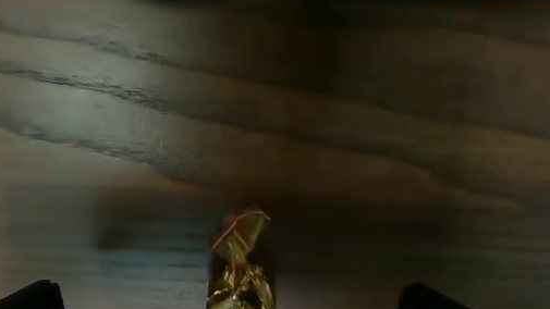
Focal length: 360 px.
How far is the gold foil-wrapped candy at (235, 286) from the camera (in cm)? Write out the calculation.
Actual size ≈ 1.9 cm
Edge pixels: (209, 286), (271, 286)
Apparent size = 271 - 209 = 62 px
Depth = focal length · actual size / apparent size = 360 · 1.9 / 62 = 11.0 cm
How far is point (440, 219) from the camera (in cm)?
11.9
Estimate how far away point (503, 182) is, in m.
0.116
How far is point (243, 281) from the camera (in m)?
0.108
